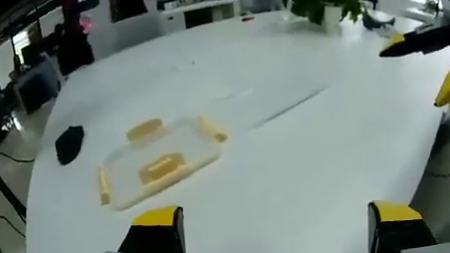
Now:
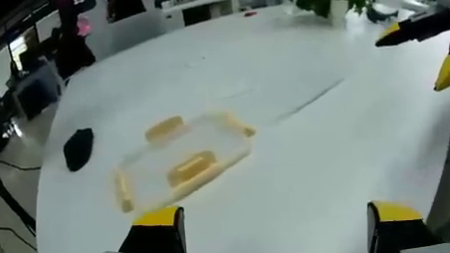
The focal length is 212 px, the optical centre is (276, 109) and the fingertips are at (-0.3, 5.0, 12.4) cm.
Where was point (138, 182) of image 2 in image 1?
[117, 179]
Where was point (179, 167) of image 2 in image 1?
[150, 167]
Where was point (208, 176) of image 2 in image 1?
[177, 177]
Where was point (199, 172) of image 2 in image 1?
[168, 173]
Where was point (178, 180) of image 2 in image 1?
[149, 179]
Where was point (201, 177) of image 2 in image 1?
[170, 177]
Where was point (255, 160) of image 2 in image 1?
[225, 164]
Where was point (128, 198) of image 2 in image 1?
[107, 192]
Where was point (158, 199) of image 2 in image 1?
[132, 195]
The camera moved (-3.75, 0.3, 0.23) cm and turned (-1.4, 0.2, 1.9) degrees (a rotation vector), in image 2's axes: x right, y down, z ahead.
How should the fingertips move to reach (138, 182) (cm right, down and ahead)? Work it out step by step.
Same point in image 1: (117, 179)
Lens distortion: too large to triangulate
Depth ≈ 21.9 cm
Right of the camera ≈ -17.8 cm
Down from the camera ≈ 9.5 cm
Offset = (right, down, depth) - fingertips = (-17.8, 9.5, 21.9) - (-0.3, 5.0, 12.4) = (-17.5, 4.5, 9.5) cm
Would closing now pinch that exact spot? no
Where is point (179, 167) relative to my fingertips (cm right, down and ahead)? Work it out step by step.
Same point in image 1: (150, 167)
Lens distortion: too large to triangulate
Depth ≈ 20.0 cm
Right of the camera ≈ -10.1 cm
Down from the camera ≈ 6.1 cm
Offset = (right, down, depth) - fingertips = (-10.1, 6.1, 20.0) - (-0.3, 5.0, 12.4) = (-9.8, 1.1, 7.6) cm
Would closing now pinch that exact spot? no
